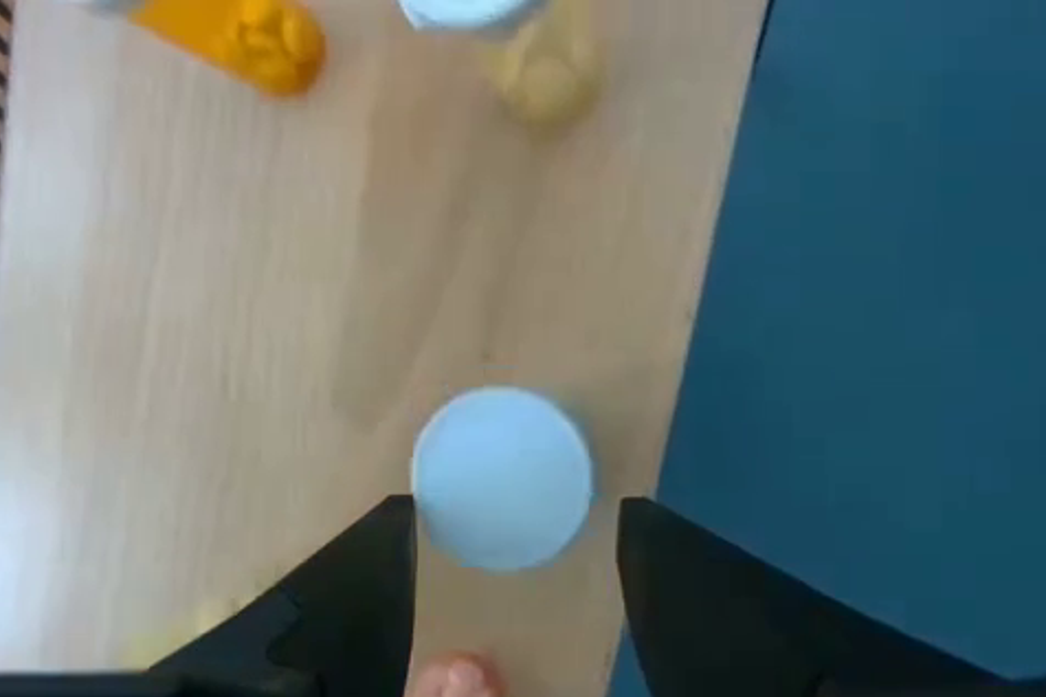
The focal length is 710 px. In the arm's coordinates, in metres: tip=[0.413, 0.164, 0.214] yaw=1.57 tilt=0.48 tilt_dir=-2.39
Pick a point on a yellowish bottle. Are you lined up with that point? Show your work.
Yellowish bottle: pixel (539, 80)
Spot straight below the gripper: (520, 526)
Gap right in the picture ≈ -0.004 m
Gap up in the picture ≈ 0.084 m
Picture right, in the arm's axes = (cos(yaw), sin(yaw)) = (cos(1.57), sin(1.57)) = (0.001, 1.000)
Picture up, in the arm's axes = (-sin(yaw), cos(yaw)) = (-1.000, 0.001)
Move = gap right · picture right + gap up · picture up = -0.004 · (0.001, 1.000) + 0.084 · (-1.000, 0.001) = (-0.084, -0.004) m
New position = tip + move = (0.413, 0.164) + (-0.084, -0.004) = (0.329, 0.160) m
Length of the move = √((-0.084)² + (-0.004)²) = 0.084 m
Lined up (within 0.02 m)? 0.084 ≥ 0.02, so no
